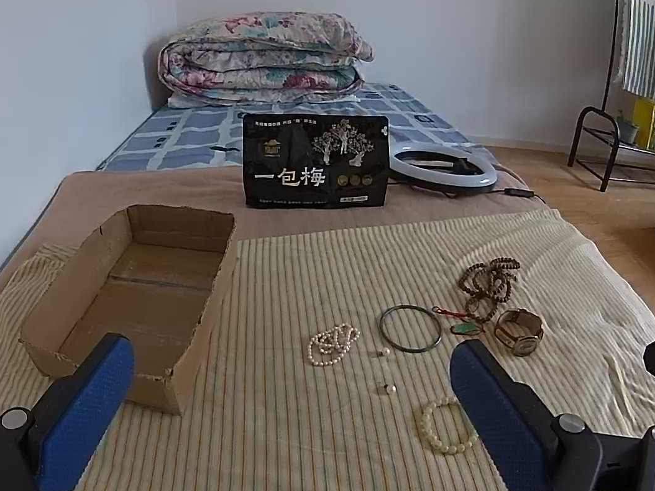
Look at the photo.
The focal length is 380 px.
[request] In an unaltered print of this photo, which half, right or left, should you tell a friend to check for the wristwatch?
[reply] right
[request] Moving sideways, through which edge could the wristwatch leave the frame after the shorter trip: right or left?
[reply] right
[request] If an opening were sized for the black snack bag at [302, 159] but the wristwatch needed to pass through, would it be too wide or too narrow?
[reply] too wide
